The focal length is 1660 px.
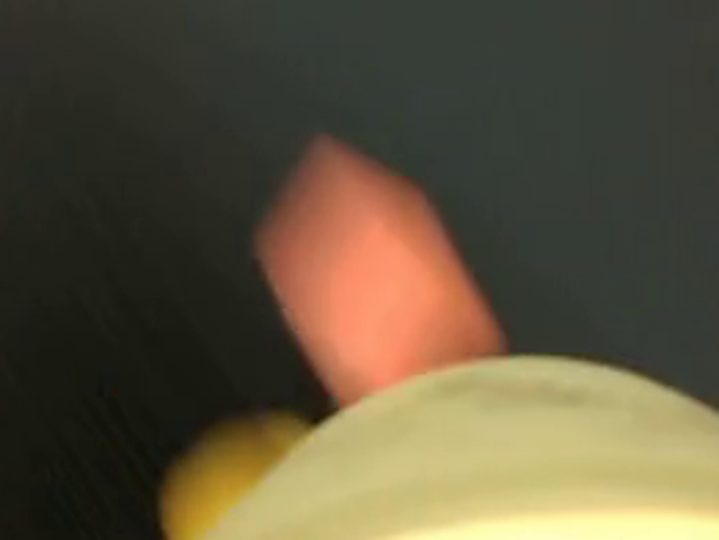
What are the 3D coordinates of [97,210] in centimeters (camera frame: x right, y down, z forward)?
(-8.1, -1.8, 51.1)

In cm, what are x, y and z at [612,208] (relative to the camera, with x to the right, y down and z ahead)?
(7.8, -1.9, 51.2)

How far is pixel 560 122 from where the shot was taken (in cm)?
52.4

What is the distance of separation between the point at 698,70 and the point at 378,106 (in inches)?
4.01

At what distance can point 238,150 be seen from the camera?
519 mm

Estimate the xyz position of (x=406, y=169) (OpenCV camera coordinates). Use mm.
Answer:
(15, -31, 516)

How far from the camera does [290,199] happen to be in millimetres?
509

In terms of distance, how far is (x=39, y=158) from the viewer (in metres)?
0.520

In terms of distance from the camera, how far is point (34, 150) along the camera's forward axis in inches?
20.55

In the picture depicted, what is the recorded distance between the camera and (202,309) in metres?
0.492

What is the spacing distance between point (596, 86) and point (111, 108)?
0.154 metres

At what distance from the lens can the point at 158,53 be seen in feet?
1.763

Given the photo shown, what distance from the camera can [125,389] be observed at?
0.482 meters

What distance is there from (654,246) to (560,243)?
2.8 cm

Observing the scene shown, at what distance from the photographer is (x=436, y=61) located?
536mm
